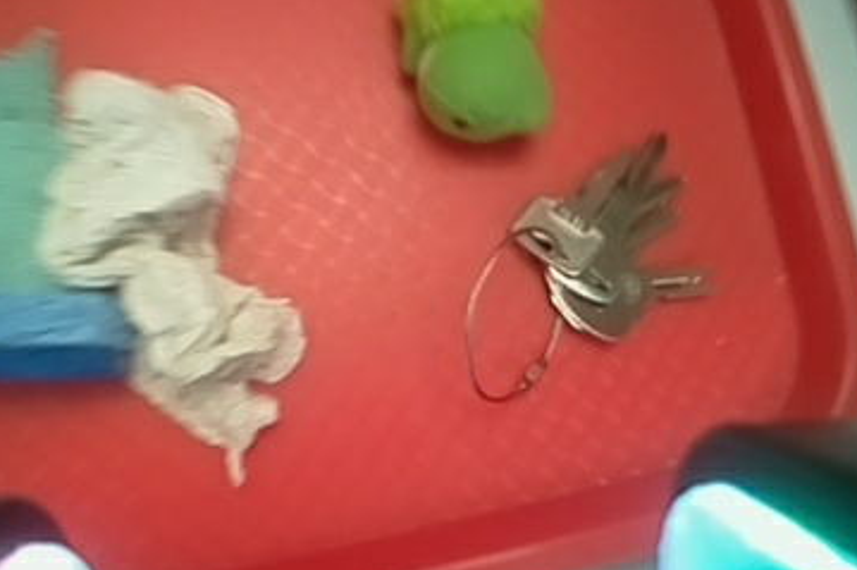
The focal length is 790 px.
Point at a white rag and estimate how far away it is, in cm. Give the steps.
Location: (139, 184)
Edges: (101, 73), (232, 479)
Apparent size = √((232 − 101)² + (479 − 73)²) = 427 px
Actual size ≈ 11.3 cm
Depth = focal length × actual size / apparent size = 790 × 11.3 / 427 = 20.9 cm
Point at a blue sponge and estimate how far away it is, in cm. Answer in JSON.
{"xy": [65, 335], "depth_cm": 19.1}
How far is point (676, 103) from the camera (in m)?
0.249
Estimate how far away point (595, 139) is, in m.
0.244
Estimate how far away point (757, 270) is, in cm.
24.4
